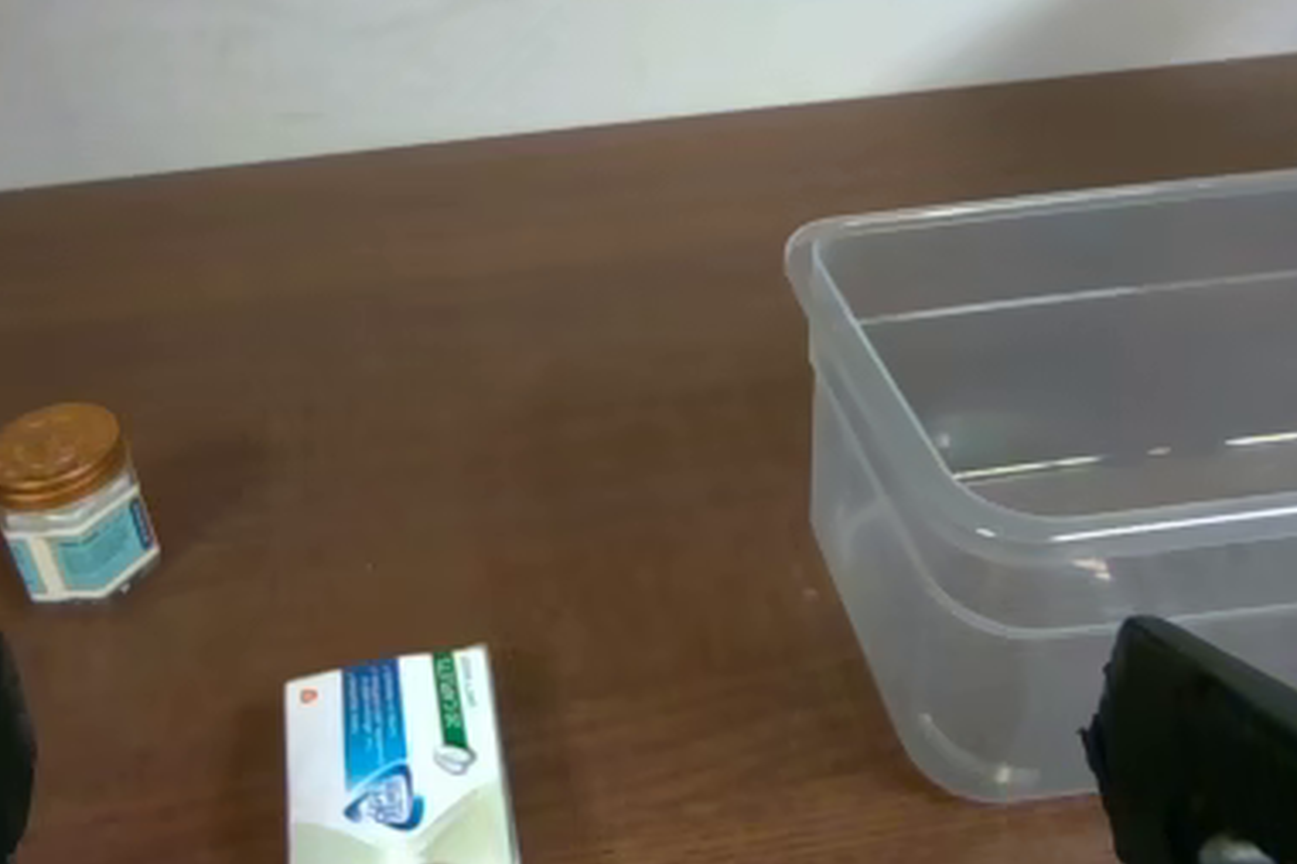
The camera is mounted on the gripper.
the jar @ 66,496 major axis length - 6.0 cm
